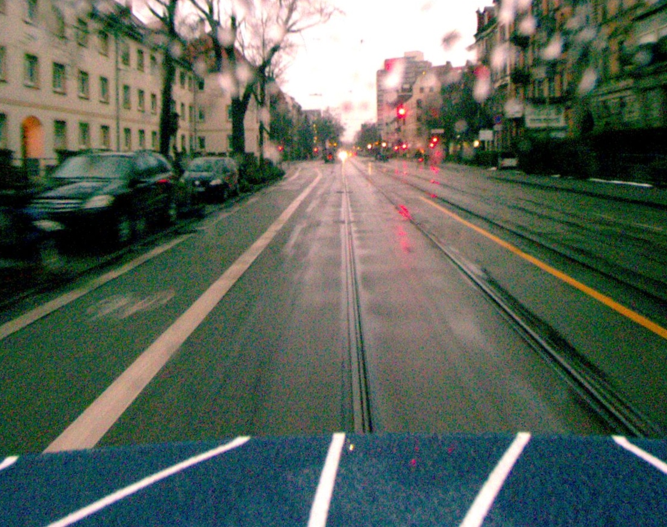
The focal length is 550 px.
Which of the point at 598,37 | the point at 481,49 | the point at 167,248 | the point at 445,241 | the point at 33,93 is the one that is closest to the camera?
the point at 445,241

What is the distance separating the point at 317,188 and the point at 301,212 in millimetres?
9573

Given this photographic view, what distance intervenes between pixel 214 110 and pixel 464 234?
4827 centimetres

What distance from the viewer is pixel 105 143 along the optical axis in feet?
111

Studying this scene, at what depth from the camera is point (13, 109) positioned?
78.4 feet

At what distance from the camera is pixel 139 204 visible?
10670 millimetres

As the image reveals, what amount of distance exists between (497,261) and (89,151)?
95.8 ft

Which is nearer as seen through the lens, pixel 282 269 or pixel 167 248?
pixel 282 269

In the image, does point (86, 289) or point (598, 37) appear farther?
point (598, 37)

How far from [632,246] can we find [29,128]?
26956mm

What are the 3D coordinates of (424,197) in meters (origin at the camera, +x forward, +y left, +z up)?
(17.65, -2.96, 2.21)

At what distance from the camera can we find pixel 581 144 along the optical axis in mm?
24589

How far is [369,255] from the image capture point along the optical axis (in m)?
8.77

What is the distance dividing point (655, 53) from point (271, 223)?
22033 mm

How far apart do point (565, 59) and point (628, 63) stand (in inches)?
345

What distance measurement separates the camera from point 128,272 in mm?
8637

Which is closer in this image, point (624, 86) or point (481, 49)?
point (624, 86)

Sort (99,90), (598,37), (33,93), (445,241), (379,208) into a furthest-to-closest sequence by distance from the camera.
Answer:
(598,37)
(99,90)
(33,93)
(379,208)
(445,241)

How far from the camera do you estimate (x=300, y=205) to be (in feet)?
56.3

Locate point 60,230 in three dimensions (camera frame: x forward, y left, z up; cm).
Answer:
(919, 454, 58)

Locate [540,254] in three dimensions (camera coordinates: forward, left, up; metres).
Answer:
(8.38, -3.15, 0.16)

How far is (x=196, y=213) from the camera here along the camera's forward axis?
14.3 m

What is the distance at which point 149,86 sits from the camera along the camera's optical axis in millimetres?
40065
